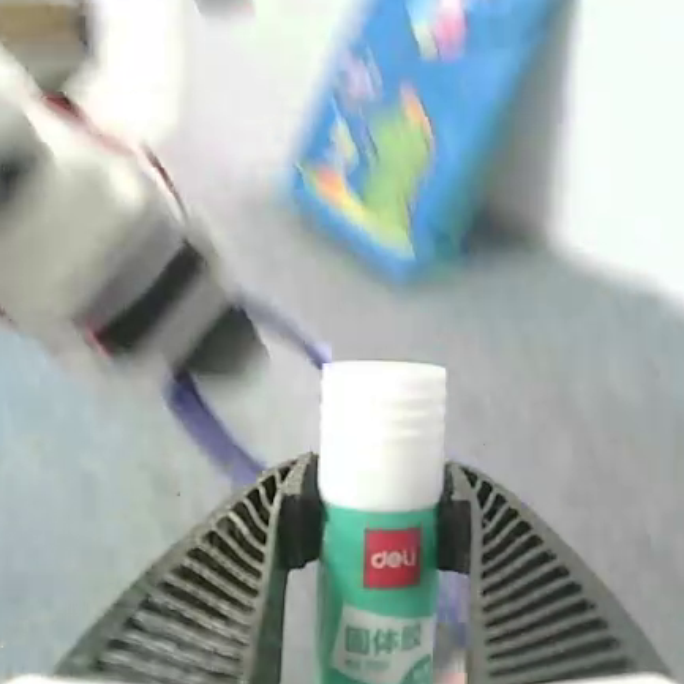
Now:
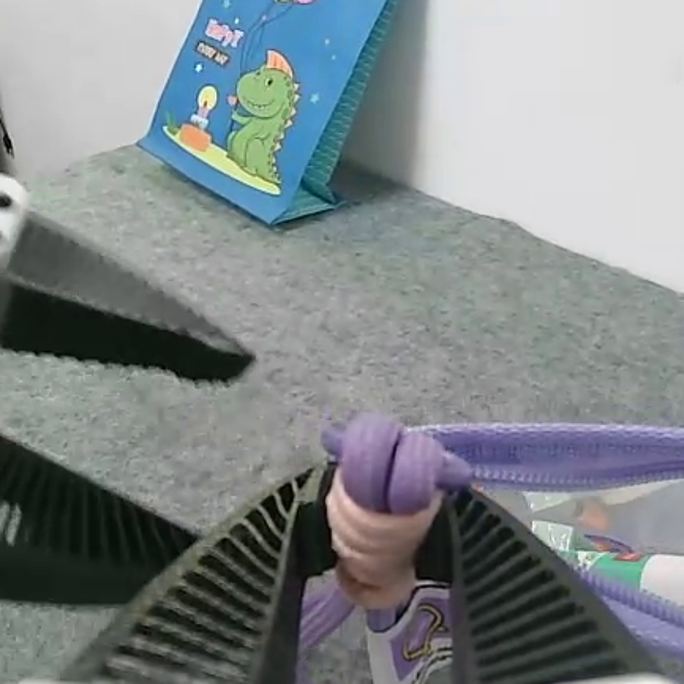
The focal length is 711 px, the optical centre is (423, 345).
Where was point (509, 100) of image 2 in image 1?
[655, 154]
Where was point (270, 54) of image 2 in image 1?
[407, 99]
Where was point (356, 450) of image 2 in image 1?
moved
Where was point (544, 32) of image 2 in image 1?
out of view
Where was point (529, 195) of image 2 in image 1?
[671, 253]
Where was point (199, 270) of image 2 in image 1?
[323, 320]
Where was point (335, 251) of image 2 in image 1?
[459, 305]
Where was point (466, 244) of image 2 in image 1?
[597, 303]
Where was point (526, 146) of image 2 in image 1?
[671, 202]
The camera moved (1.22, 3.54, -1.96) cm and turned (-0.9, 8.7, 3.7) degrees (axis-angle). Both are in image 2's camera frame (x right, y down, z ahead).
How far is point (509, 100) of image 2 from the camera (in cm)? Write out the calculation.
Same point in image 1: (655, 154)
Lens distortion: small
Corrected for the turn = (655, 154) rotated by (0.9, -8.7, -3.7) degrees = (529, 138)
Disparity in y = 138 - 100 = 38 px
Pixels from centre = 138 - 345 = -207 px
Depth = (focal length * move down - pixels from centre * move ahead) / disparity = (711 * 3.54 - (-207) * (-1.96)) / 38 = (2516.94 - 405.72) / 38 = 2111.22 / 38 = 55.6 cm
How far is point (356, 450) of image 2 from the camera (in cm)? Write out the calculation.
Same point in image 1: it moved, so can't triangulate
Depth by eye ≈ 10.9 cm
